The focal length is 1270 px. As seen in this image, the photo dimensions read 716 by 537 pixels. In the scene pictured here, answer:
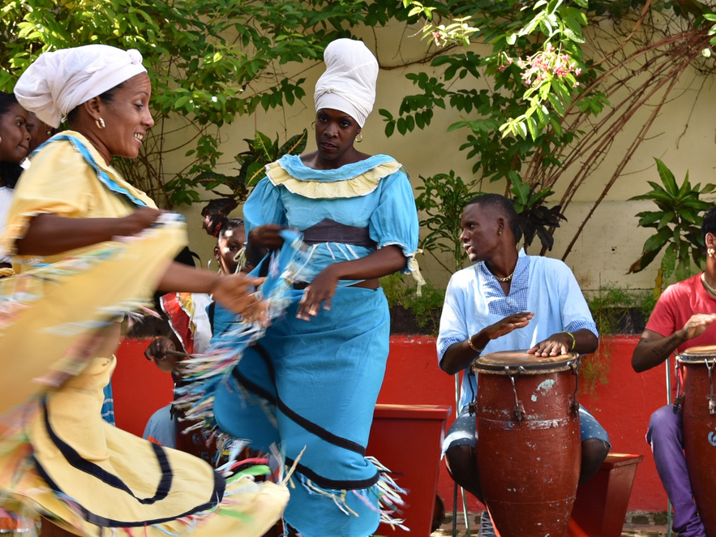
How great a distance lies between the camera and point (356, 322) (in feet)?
16.3

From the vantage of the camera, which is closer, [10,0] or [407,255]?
[407,255]

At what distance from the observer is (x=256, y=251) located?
4.96 m

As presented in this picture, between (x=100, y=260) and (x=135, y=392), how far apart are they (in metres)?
4.59

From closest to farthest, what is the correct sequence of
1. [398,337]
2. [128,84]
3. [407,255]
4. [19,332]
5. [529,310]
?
1. [19,332]
2. [128,84]
3. [407,255]
4. [529,310]
5. [398,337]

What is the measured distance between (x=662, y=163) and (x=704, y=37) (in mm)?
813

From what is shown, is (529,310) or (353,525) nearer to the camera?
(353,525)

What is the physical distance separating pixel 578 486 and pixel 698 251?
7.31ft

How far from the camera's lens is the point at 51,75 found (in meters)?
3.49

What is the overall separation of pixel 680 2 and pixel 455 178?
1.76 m

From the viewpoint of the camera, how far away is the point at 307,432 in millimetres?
4919

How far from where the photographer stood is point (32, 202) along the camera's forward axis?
321 cm

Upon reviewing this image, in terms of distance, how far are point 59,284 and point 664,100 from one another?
19.6 feet

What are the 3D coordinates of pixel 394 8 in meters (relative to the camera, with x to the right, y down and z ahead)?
(0.23, -1.64, 8.18)

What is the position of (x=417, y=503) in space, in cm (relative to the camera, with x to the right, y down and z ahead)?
(26, 102, 551)

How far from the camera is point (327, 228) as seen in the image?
16.3ft

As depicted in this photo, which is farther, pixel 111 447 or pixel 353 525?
pixel 353 525

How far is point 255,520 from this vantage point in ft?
10.9

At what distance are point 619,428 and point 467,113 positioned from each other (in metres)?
2.28

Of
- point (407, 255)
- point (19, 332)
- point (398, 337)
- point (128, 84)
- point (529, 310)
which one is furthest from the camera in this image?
point (398, 337)

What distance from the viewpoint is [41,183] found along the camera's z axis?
3244mm

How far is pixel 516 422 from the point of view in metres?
5.47

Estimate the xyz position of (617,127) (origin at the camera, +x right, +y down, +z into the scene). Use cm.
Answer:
(162, -88, 816)
